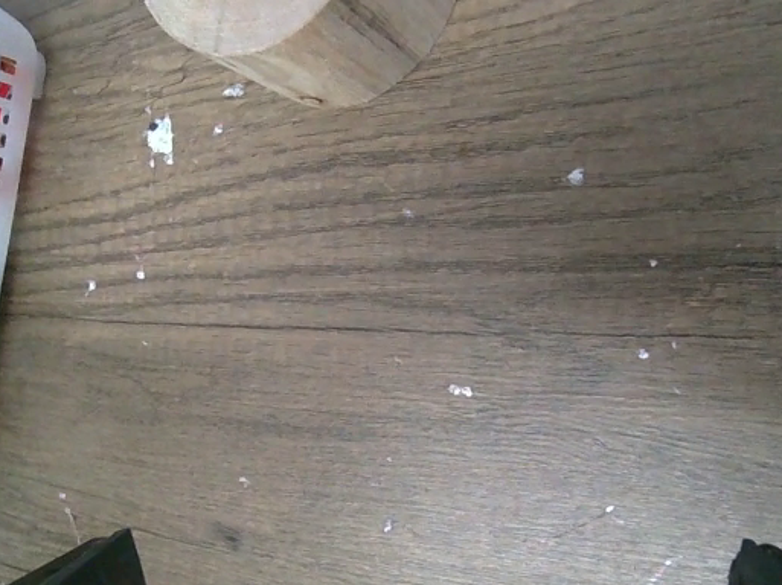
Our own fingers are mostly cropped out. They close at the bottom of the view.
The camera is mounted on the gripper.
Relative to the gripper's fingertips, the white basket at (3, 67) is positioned 0.195 m to the left, 0.080 m up and 0.210 m forward.
